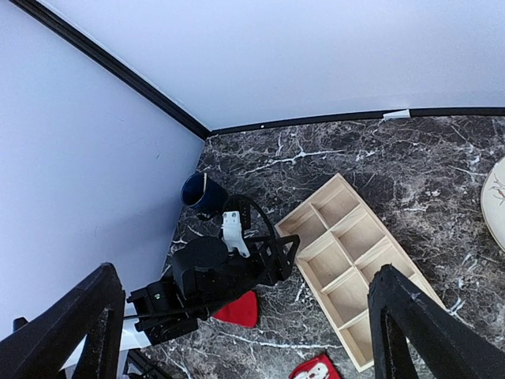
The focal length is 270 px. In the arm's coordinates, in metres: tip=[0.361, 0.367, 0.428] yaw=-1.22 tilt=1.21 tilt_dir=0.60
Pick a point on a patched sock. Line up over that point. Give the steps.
Patched sock: at (316, 369)
Where the gripper would land: (386, 312)
Gap right in the image ≈ -0.132 m
Gap up in the image ≈ -0.090 m
Image right, in the arm's axes = (cos(yaw), sin(yaw)) = (cos(-1.22), sin(-1.22)) = (0.344, -0.939)
Image up, in the arm's axes = (-sin(yaw), cos(yaw)) = (0.939, 0.344)
Move = gap right * image right + gap up * image up = -0.132 * (0.344, -0.939) + (-0.090) * (0.939, 0.344) = (-0.130, 0.093) m
Target = tip + move = (0.361, 0.367) + (-0.130, 0.093) = (0.231, 0.460) m
Length of the move = sqrt((-0.130)^2 + 0.093^2) = 0.160 m
Lined up already (within 0.02 m)? 0.160 >= 0.02, so no
